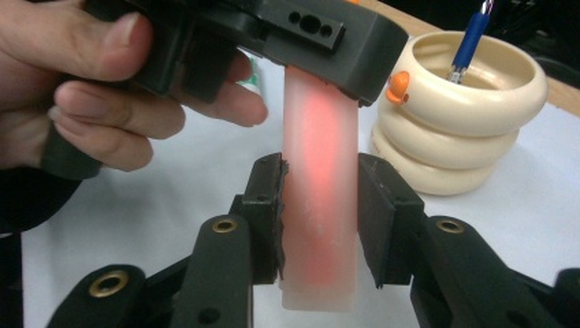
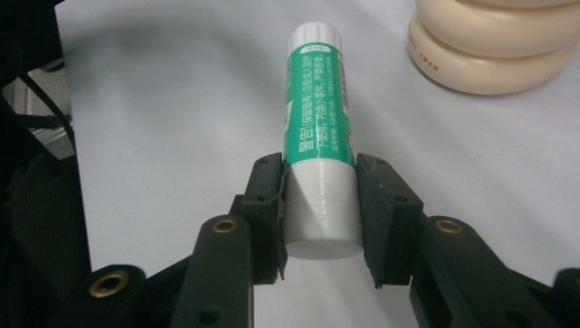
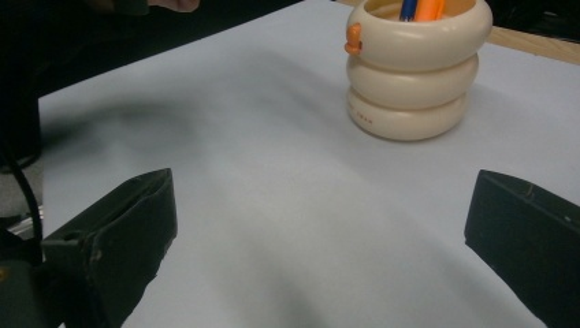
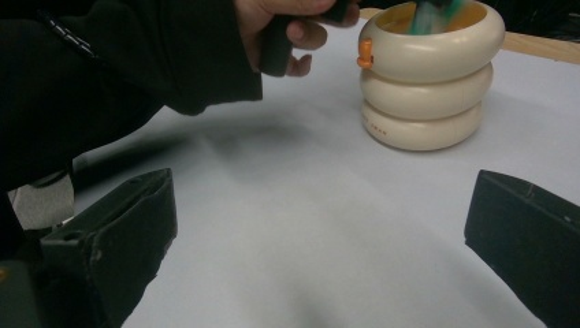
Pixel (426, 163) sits 10 in from the camera.
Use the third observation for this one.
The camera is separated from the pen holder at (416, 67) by 8 in.
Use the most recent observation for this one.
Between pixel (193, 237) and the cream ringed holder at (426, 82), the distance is 8 in.
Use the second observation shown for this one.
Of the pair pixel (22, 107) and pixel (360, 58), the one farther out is pixel (22, 107).
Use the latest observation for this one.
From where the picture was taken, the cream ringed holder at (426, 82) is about 8 in away.
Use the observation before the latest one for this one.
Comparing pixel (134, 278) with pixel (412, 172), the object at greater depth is pixel (412, 172).
